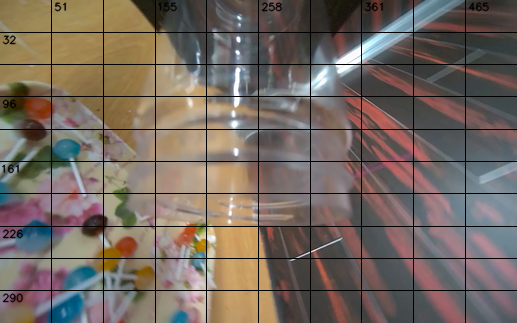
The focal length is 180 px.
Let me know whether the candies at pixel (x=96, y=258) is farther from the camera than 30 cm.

Nope

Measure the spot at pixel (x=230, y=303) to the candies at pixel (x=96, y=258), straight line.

They're about 15.4 cm apart.

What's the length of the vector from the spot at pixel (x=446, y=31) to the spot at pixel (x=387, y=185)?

Around 48.3 cm.

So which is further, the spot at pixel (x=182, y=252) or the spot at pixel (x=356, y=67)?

The spot at pixel (x=356, y=67), it's more distant.

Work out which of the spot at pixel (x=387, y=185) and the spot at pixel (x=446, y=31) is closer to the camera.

The spot at pixel (x=387, y=185), I think.

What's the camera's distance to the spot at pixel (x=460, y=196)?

It's roughly 28.9 cm from the lens.

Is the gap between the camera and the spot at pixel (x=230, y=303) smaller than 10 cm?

Nope

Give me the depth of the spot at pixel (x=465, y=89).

Estimated at 38.1 cm.

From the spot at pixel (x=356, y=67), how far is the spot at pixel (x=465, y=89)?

27.0 cm or so.

